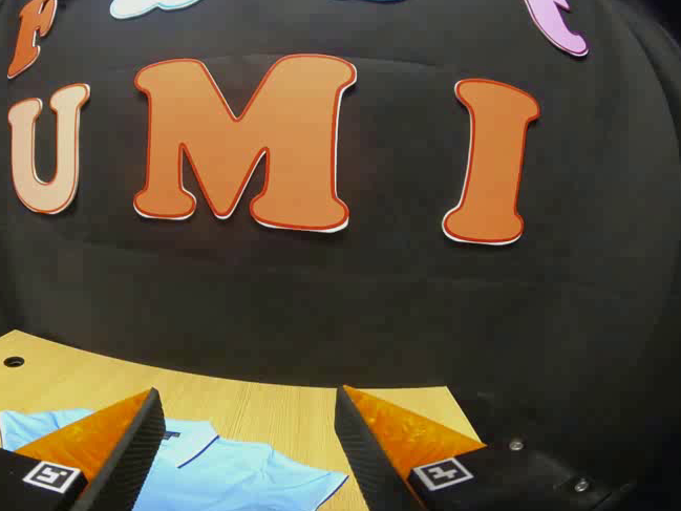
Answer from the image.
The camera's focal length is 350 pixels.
1. From where this photo was taken, how far away is the surface at (419,356), in mm?
606 mm
2. From where this photo was taken, how far away is the surface at (69,337), in mm?
552 mm
3. From where this photo was taken, how far away is the surface at (300,501), in mm?
318 mm
